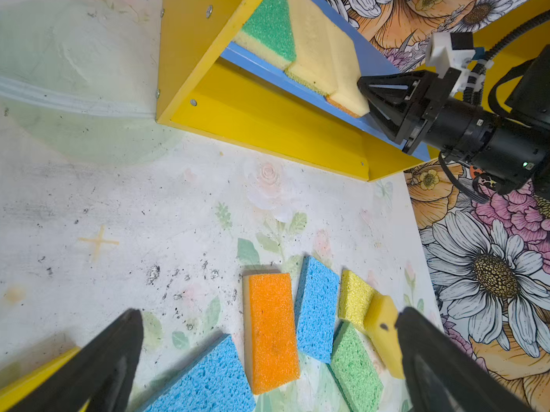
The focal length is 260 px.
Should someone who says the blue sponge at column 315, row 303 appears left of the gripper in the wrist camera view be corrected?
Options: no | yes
yes
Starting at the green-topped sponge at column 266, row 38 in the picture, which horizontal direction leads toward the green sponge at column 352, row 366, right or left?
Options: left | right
right
